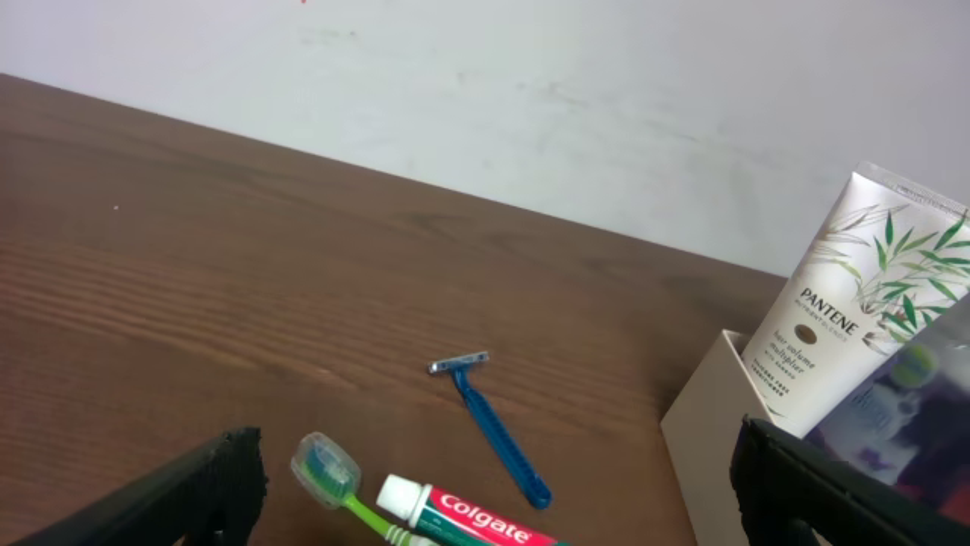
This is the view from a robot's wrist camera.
When the razor @ (x=493, y=425) is pulled away from the toothbrush @ (x=328, y=469), which side of the razor @ (x=493, y=425) goes last, left or right?
left
Scanning the image column by column from left to right, which do you reach first, the toothbrush @ (x=328, y=469) or the razor @ (x=493, y=425)?
the toothbrush
Sorting the razor @ (x=493, y=425) and the toothpaste @ (x=455, y=516) by pixel row counted from the top, largest first, which ends up first in the list: the toothpaste @ (x=455, y=516) or the razor @ (x=493, y=425)?
the toothpaste
